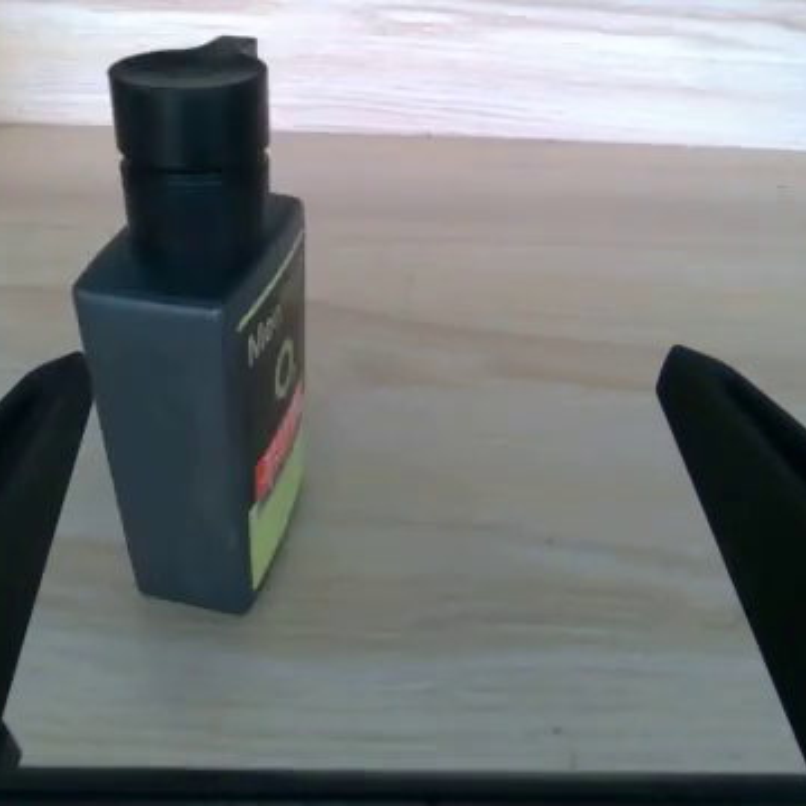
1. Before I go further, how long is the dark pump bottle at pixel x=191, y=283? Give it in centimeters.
14.2 cm
